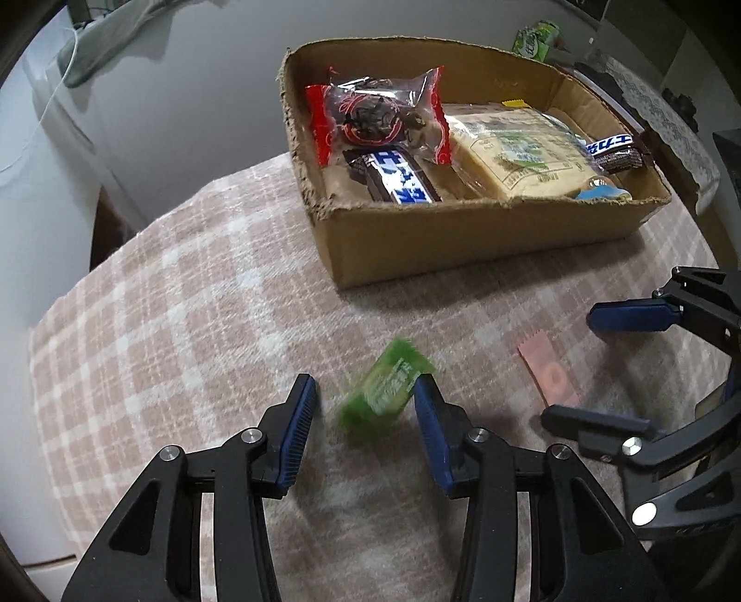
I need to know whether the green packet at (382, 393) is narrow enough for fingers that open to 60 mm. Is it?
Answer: Yes
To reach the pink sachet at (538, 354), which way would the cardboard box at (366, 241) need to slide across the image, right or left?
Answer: Right
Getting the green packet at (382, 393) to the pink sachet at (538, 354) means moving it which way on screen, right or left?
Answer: Right
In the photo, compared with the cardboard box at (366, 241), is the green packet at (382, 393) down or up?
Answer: Down
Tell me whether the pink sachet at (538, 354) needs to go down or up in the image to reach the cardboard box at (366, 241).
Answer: Up
